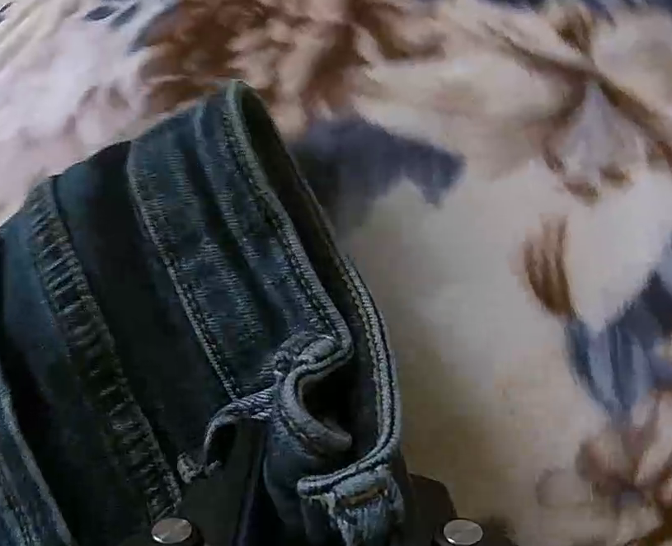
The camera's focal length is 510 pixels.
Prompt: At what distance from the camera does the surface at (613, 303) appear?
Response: 12.7 centimeters.

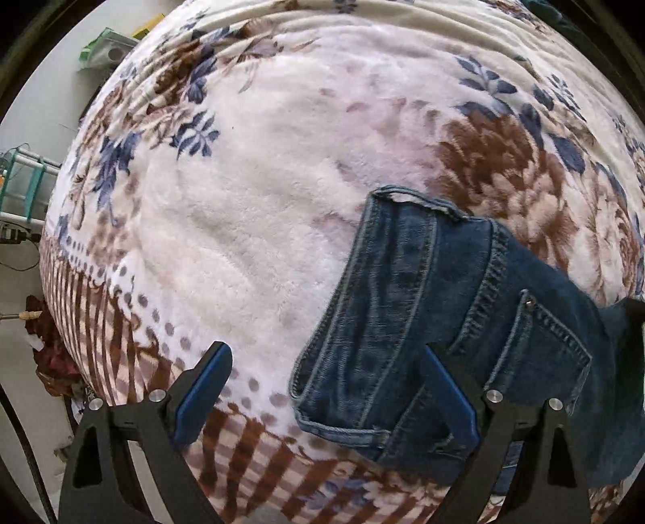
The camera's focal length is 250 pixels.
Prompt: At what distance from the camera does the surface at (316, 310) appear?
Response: 15.5 centimeters.

